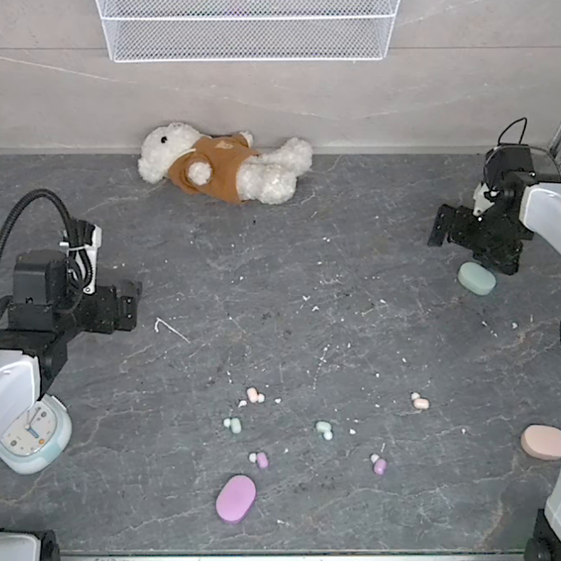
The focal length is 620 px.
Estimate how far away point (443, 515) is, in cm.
81.5
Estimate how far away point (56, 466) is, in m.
0.848
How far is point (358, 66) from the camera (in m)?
1.118
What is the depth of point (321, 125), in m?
1.220
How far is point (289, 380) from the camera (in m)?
0.932
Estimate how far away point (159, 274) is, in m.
1.056
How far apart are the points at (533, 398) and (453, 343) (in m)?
0.132
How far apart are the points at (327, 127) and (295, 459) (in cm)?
63.3
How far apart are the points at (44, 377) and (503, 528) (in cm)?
61.8
